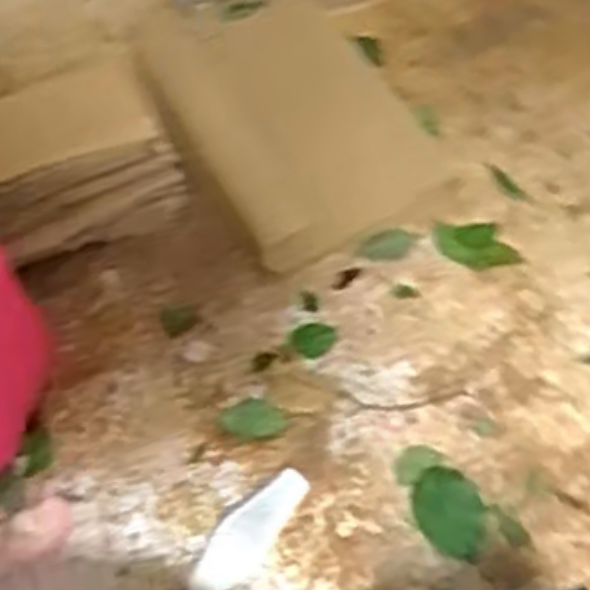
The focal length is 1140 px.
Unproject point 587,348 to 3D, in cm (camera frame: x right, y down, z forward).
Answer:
(18.3, 3.3, 71.4)

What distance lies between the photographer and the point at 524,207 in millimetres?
774

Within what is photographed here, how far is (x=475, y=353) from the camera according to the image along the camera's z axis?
70.9 centimetres

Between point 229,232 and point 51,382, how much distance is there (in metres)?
0.147

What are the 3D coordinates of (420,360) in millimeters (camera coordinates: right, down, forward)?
(78, 40, 711)

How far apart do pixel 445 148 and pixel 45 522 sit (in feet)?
1.199

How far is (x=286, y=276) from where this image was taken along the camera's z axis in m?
0.740

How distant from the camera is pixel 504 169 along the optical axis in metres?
0.791

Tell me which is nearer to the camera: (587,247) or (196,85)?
(587,247)

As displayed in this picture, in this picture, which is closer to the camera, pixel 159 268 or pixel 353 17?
pixel 159 268

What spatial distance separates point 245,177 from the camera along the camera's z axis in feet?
3.053

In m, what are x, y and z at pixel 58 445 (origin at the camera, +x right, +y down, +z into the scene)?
(-0.138, 0.086, 0.693)

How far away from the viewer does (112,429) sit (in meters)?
0.695

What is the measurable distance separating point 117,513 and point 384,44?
410mm

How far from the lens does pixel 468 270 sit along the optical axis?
743 millimetres

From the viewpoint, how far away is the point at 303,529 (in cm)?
65.6

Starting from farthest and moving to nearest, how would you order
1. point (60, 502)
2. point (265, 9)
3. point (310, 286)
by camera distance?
point (265, 9) → point (310, 286) → point (60, 502)

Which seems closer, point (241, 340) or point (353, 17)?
point (241, 340)

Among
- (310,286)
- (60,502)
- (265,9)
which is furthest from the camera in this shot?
(265,9)

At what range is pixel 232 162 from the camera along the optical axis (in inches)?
36.52

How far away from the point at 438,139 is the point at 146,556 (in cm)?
35.3

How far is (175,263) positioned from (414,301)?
0.157 m

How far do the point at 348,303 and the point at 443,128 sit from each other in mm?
166
